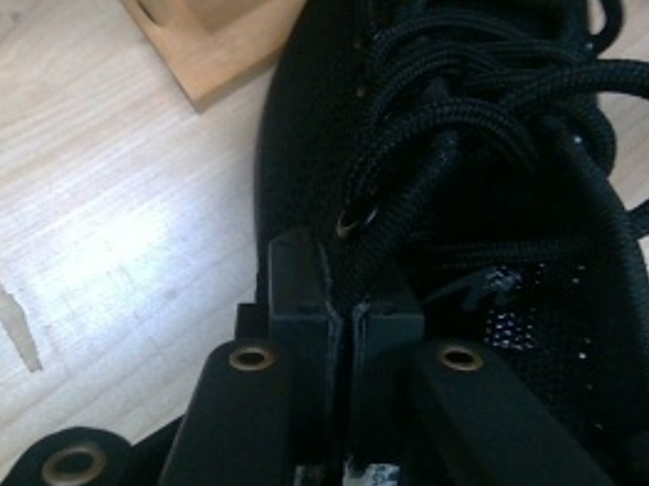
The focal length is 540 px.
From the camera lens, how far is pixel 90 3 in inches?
8.68

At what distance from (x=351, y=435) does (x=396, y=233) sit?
0.114 ft

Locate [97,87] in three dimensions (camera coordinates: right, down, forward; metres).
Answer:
(-0.092, -0.063, 0.210)

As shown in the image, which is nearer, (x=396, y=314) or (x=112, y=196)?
(x=396, y=314)

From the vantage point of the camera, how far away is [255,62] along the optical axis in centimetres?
20.3

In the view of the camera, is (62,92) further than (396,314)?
Yes

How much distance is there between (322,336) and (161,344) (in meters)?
0.12

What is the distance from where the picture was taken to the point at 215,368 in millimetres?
72

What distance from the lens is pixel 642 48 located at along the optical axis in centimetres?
21.5

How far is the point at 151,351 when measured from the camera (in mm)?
181

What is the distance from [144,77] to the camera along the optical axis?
0.21 m

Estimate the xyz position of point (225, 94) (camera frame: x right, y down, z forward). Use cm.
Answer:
(-3.9, -5.8, 20.7)

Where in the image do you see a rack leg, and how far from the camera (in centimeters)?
(208,28), 21.0 centimeters

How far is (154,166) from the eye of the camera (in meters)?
0.20

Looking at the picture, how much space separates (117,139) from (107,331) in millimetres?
75

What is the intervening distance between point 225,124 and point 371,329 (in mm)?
145

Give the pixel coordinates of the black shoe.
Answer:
(504, 193)

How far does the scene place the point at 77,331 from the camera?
0.601 feet

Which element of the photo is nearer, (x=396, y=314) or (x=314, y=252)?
(x=396, y=314)
